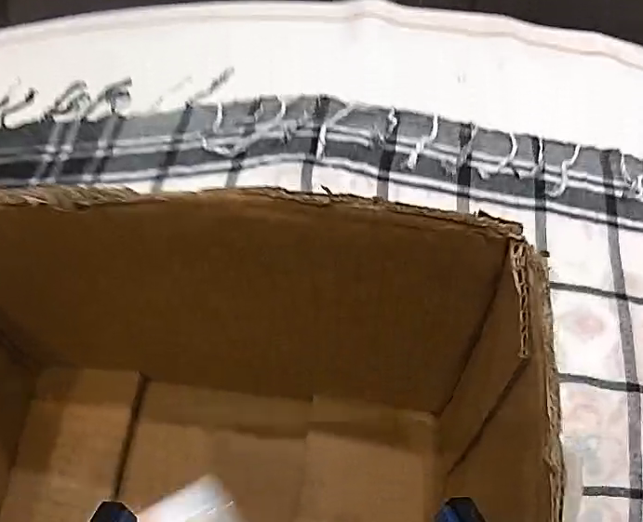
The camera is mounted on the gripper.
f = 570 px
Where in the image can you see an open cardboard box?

<201, 252>

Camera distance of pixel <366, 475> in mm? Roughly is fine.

Pixel <366, 475> sits about 252 mm away.

